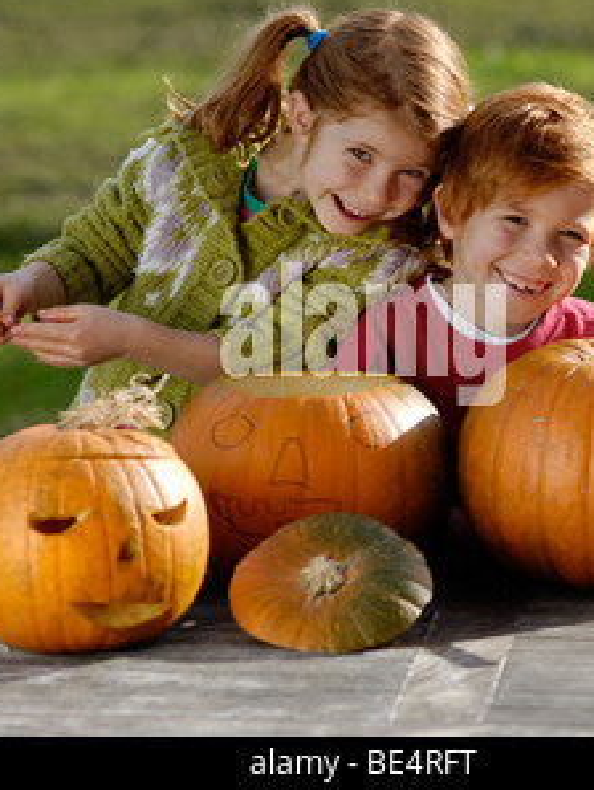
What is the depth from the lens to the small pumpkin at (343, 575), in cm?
256.2
